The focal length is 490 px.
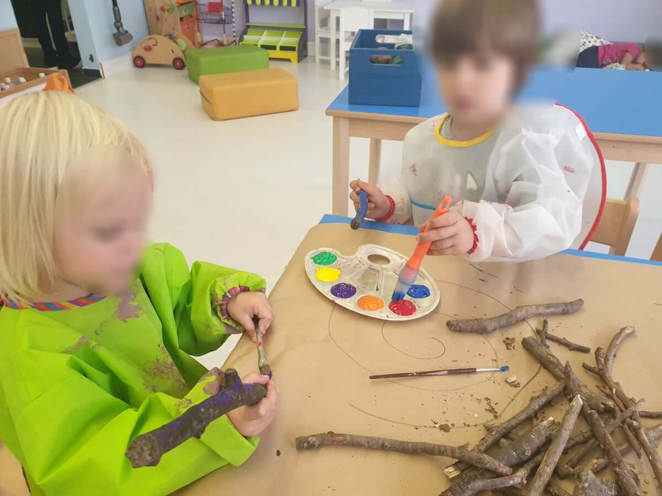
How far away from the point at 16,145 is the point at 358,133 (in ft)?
2.97

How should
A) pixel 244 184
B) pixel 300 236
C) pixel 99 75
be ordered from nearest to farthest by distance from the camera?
1. pixel 300 236
2. pixel 244 184
3. pixel 99 75

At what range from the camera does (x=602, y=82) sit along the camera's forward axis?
1.07 m

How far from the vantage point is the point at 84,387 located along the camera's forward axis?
0.44 metres

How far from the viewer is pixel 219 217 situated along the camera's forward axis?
1.87 meters

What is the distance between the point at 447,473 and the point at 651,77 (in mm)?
1115

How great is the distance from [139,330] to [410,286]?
1.07 ft

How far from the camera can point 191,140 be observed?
8.14 feet

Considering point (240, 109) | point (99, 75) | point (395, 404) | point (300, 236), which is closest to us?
point (395, 404)

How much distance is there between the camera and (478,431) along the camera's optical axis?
18.6 inches

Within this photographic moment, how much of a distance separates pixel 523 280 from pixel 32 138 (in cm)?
58

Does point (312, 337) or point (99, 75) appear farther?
point (99, 75)

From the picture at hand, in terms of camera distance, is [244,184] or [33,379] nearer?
[33,379]

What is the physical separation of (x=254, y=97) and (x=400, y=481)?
255cm

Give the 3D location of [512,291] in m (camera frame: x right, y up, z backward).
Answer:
(0.24, -0.06, -0.65)

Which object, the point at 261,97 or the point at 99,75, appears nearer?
the point at 261,97

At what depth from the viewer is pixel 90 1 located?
10.3 ft

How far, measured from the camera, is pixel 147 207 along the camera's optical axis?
15.8 inches

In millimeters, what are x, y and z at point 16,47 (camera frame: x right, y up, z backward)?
(-1628, 1040, -2551)

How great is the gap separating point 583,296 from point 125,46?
148 inches

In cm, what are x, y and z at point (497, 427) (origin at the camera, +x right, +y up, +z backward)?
(16, -17, -46)

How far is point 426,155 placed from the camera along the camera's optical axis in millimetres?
700

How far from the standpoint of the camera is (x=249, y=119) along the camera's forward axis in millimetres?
2740
